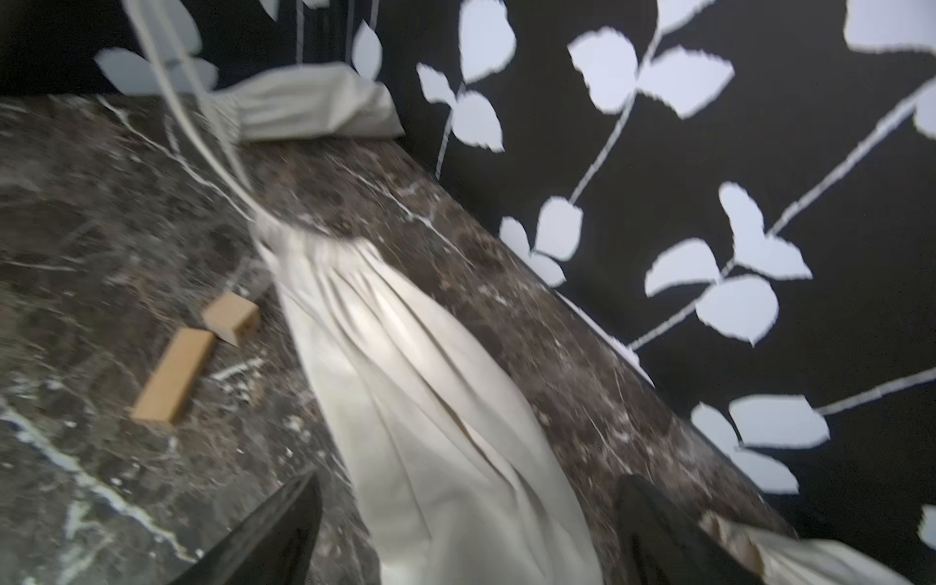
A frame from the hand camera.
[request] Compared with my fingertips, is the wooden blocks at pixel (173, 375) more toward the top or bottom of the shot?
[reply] Top.
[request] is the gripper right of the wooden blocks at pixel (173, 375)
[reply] Yes.
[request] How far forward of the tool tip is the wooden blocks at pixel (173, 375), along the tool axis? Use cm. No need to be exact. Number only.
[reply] 15
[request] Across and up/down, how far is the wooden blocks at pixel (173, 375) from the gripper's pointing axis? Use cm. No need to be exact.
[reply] left 23, then down 8
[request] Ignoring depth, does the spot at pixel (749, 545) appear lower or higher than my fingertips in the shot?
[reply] Lower.
